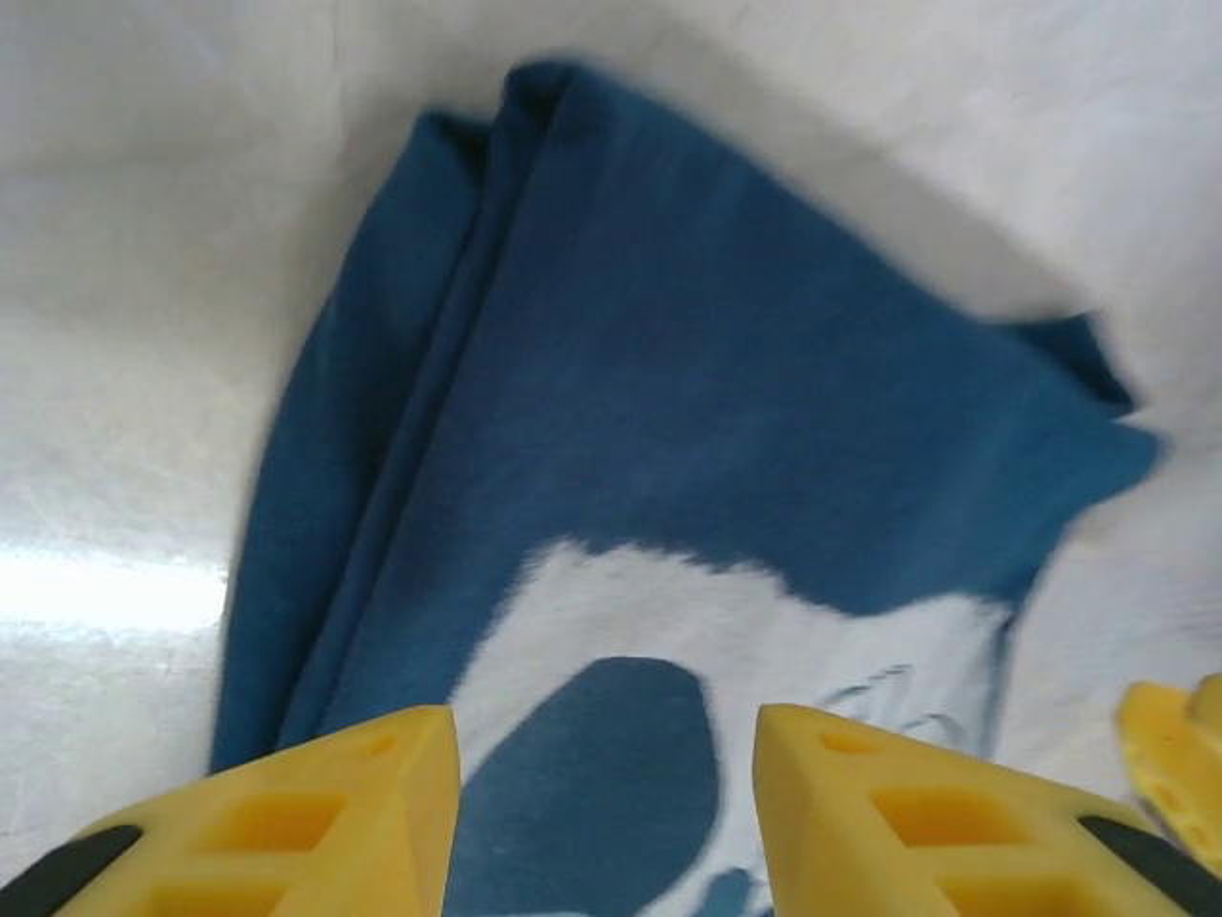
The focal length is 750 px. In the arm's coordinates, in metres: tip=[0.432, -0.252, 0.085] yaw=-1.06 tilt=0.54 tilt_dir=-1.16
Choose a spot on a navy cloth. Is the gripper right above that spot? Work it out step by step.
Navy cloth: pixel (592, 339)
Going straight down, the gripper lands at: (471, 567)
Error right in the image ≈ 0.022 m
Error up in the image ≈ 0.036 m
Image right, in the arm's axes = (cos(yaw), sin(yaw)) = (cos(-1.06), sin(-1.06)) = (0.489, -0.872)
Image up, in the arm's axes = (-sin(yaw), cos(yaw)) = (0.872, 0.489)
Move = error right × image right + error up × image up = 0.022 × (0.489, -0.872) + 0.036 × (0.872, 0.489) = (0.042, -0.002) m
New position = tip + move = (0.432, -0.252) + (0.042, -0.002) = (0.474, -0.254) m
Distance to move = √(0.042² + (-0.002)²) = 0.042 m
Lined up (within 0.02 m)? 0.042 ≥ 0.02, so no
